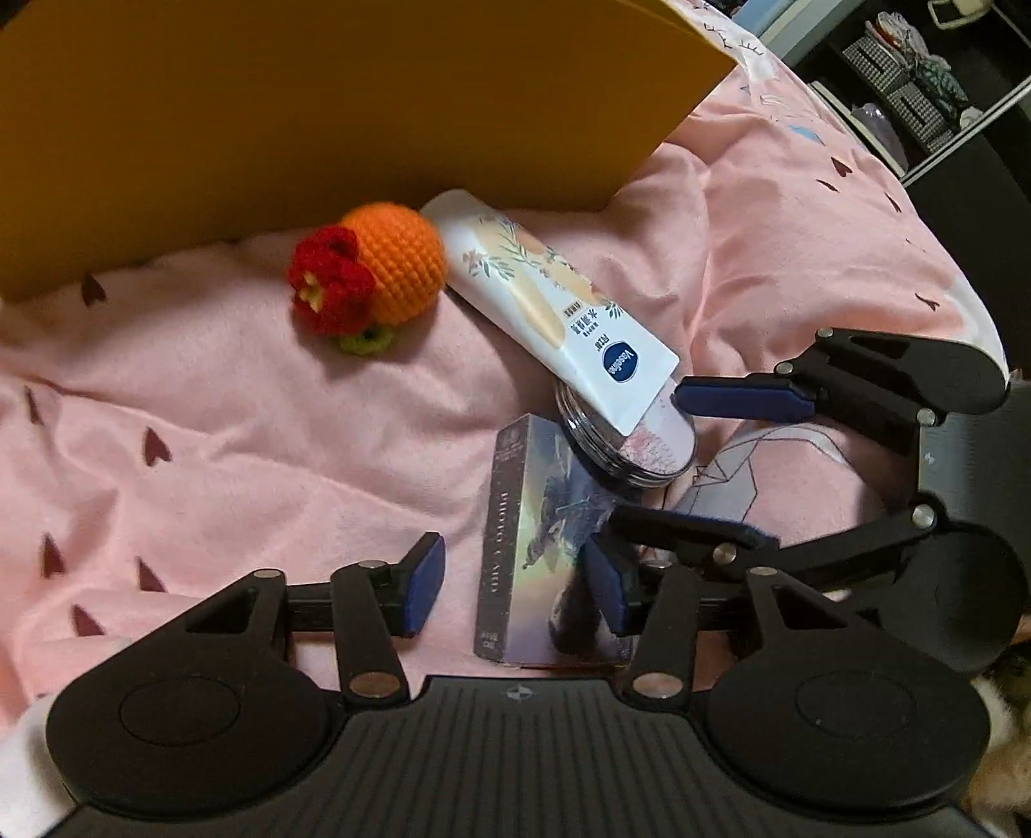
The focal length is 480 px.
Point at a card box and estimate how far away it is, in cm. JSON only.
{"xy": [534, 547], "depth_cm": 15.3}
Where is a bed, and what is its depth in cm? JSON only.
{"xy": [212, 413], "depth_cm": 13.3}
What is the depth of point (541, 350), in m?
0.160
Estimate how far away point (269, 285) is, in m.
0.148
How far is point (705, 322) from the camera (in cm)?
22.1
